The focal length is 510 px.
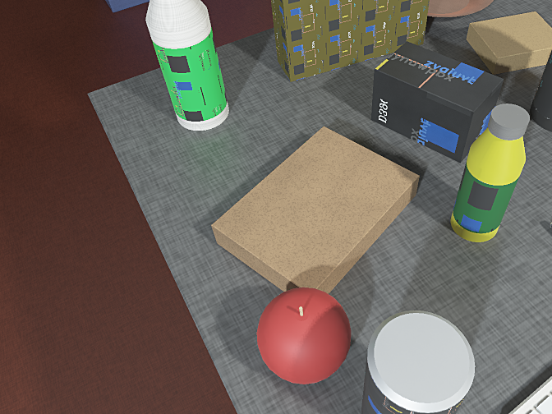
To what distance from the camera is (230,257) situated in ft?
1.708

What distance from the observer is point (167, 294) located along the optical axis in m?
1.494

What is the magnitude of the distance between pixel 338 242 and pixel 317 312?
100 millimetres

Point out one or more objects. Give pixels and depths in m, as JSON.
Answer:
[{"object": "can", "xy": [416, 366], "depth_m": 0.308}, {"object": "box", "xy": [434, 99], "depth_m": 0.537}]

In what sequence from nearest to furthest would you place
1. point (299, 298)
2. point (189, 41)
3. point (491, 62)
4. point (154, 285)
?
point (299, 298)
point (189, 41)
point (491, 62)
point (154, 285)

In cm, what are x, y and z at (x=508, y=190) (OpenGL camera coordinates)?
(20.5, 1.4, -44.4)

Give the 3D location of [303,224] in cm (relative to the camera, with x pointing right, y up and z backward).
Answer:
(2.7, -1.7, -49.7)

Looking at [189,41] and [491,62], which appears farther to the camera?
[491,62]

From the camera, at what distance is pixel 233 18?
7.828ft

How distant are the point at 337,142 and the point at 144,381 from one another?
39.95 inches

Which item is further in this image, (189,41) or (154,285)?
(154,285)

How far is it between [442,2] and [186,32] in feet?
1.439

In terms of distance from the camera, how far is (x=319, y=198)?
515mm

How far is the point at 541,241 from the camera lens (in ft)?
1.625

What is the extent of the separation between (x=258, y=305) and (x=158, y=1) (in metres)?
0.320

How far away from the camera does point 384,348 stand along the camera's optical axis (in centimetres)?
31.8

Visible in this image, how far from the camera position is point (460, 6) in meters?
0.761

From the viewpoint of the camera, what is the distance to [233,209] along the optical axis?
517 mm
